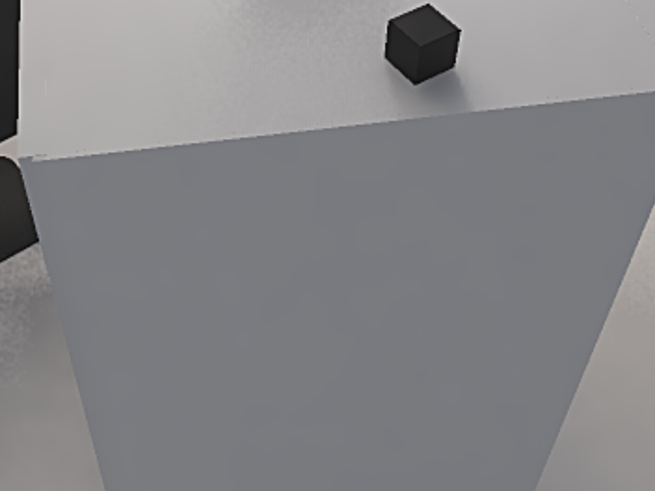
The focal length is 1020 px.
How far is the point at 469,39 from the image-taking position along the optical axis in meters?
0.600

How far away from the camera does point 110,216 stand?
1.877 feet

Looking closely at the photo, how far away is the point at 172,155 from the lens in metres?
0.543

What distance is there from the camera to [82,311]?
63.6cm

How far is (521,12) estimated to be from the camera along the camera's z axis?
0.618 m

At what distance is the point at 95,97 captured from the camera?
0.559 m

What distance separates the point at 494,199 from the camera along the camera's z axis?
2.055ft

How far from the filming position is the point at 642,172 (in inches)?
24.90
